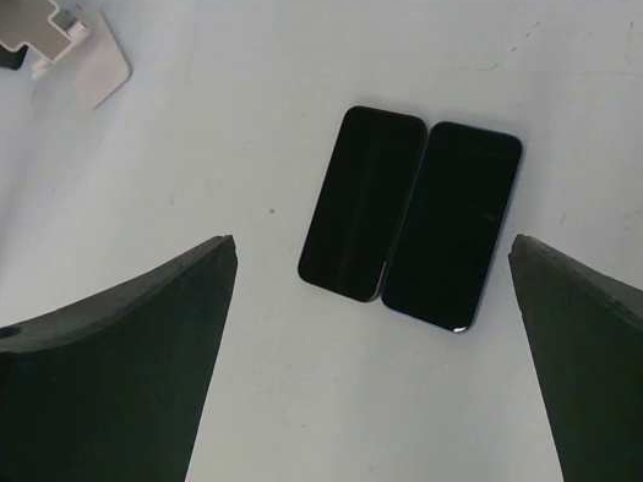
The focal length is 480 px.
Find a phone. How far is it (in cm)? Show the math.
Location: (441, 258)
Endpoints: (423, 319), (480, 129)
Apparent size = √((480 - 423)² + (319 - 129)²) = 198 px
Physical size ≈ 14.3 cm
Distance from the camera = focal length · physical size / apparent size = 480 · 14.3 / 198 = 34.7 cm
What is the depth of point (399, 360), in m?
0.35
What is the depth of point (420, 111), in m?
0.38
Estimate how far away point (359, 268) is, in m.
0.36
